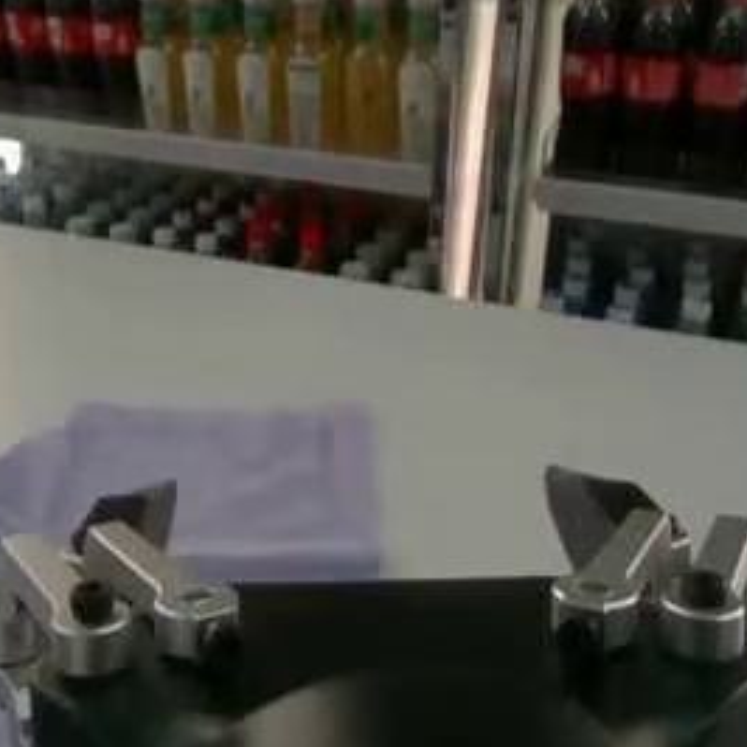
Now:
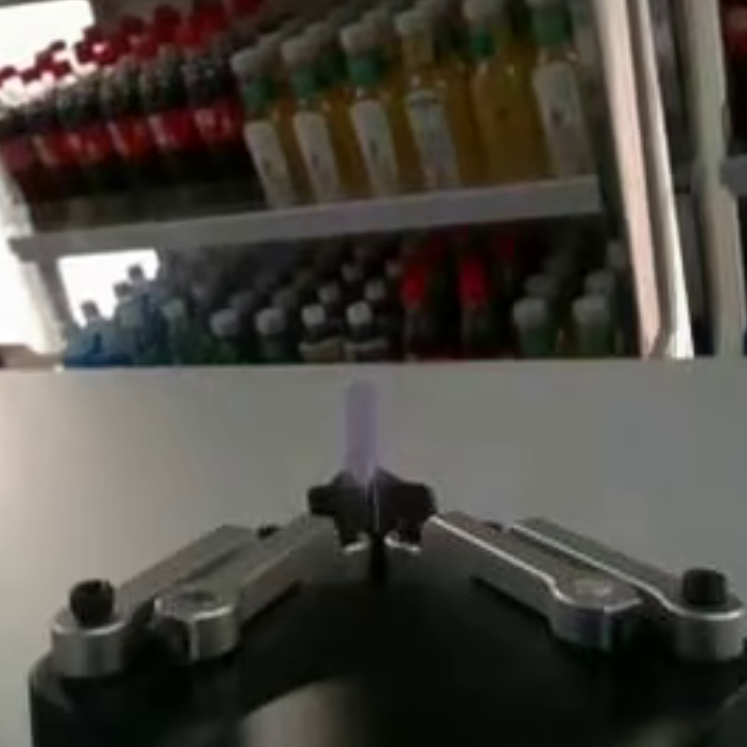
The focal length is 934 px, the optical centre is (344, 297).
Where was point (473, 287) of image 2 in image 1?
[311, 241]
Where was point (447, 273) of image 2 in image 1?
[292, 224]
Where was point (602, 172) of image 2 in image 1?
[439, 166]
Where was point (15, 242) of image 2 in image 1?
out of view
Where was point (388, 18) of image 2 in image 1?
out of view
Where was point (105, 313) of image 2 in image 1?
out of view
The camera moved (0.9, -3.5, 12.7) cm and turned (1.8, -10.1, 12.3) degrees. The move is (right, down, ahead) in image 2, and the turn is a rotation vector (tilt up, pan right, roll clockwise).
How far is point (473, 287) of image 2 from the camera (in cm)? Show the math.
Match in image 1: (311, 241)
Lens distortion: small
With the camera's turn undone = (311, 241) rotated by (-1.8, 10.1, -12.3) degrees = (467, 261)
Shift in y = 261 - 287 = -26 px
Pixels from centre = 261 - 297 = -36 px
Depth = (focal length * move down - pixels from centre * move ahead) / shift = (934 * (-3.5) - (-36) * 12.7) / (-26) = (-3269 - (-457.2)) / (-26) = -2811.8 / (-26) = 108.1 cm
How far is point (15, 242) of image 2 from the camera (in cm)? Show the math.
Match in image 1: out of view, so can't triangulate
Depth by eye: about 137.9 cm
